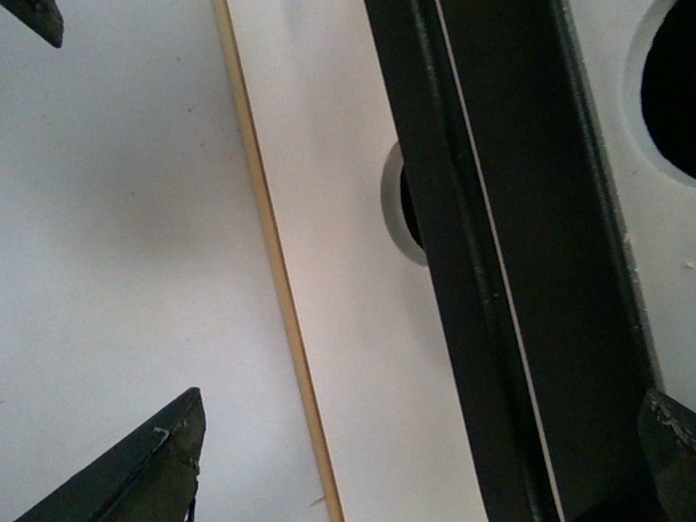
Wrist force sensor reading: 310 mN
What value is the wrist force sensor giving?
310 mN
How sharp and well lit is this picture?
It is a bit soft and grainy, with uneven light that leaves the dark parts nearly black.
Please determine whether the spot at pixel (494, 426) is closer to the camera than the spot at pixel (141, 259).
Yes.
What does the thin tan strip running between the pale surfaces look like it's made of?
It looks like wood, or the bare wooden edge of a board.
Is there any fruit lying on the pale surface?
No, there is no fruit on it.
